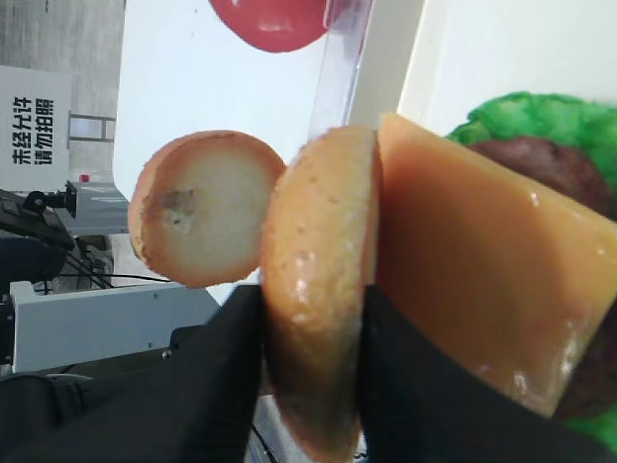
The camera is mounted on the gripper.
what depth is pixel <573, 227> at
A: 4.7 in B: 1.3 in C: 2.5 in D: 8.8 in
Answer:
A
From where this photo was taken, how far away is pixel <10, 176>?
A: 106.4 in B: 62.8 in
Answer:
A
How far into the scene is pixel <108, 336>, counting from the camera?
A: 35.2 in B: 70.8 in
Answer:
A
